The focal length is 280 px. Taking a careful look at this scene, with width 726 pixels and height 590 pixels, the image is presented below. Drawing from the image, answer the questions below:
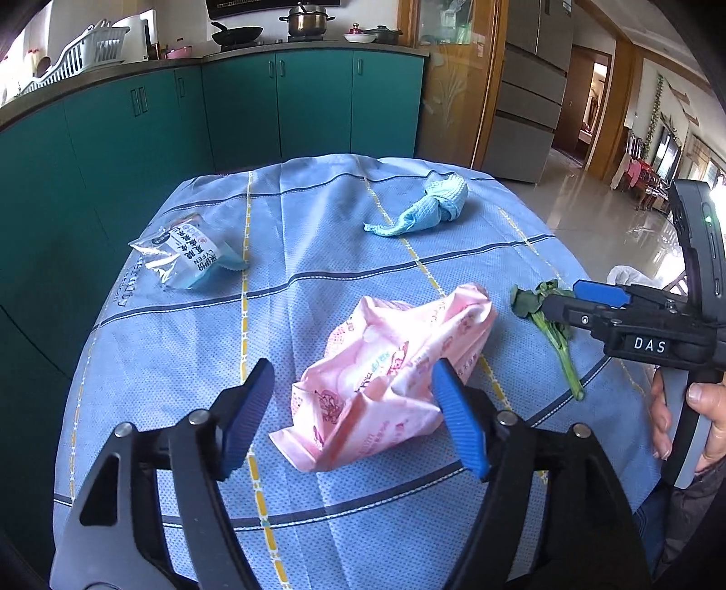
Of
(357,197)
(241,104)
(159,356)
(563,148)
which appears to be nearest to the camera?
(159,356)

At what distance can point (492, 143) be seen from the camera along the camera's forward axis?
4.746 feet

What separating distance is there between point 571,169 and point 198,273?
4.025 meters

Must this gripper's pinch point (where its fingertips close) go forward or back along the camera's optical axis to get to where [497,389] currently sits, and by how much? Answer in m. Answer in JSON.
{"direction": "forward", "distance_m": 0.031}

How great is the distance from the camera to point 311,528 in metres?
0.103

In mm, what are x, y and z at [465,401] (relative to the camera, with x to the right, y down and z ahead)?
(38, 37, 83)

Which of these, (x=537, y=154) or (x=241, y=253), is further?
(x=537, y=154)

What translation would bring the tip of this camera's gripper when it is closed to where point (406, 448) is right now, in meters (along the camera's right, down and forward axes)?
(0.031, 0.053, 0.007)

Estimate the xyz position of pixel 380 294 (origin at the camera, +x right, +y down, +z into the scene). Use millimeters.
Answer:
(22, 2, 220)

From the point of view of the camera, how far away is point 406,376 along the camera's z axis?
0.122m

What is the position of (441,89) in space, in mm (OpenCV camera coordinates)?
(488, -1099, 1167)

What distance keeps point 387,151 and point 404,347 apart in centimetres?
176.5

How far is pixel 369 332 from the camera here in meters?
0.150

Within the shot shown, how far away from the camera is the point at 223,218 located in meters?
0.289

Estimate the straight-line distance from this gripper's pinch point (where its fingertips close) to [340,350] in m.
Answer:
0.018

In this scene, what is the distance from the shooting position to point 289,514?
0.107m

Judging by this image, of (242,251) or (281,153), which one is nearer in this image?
(242,251)

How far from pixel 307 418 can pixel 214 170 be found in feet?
5.781

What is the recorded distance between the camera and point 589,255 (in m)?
1.194

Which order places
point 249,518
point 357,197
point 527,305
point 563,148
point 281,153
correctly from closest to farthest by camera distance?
1. point 249,518
2. point 527,305
3. point 357,197
4. point 281,153
5. point 563,148

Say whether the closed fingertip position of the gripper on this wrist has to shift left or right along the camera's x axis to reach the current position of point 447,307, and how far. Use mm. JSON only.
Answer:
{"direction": "right", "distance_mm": 53}

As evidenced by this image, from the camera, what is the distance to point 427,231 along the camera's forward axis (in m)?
0.284

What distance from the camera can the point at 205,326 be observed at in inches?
7.45

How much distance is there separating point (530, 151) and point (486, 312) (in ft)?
6.791

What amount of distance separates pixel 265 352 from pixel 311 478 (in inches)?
3.37

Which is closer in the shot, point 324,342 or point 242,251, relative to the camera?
point 324,342

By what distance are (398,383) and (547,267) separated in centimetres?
25.1
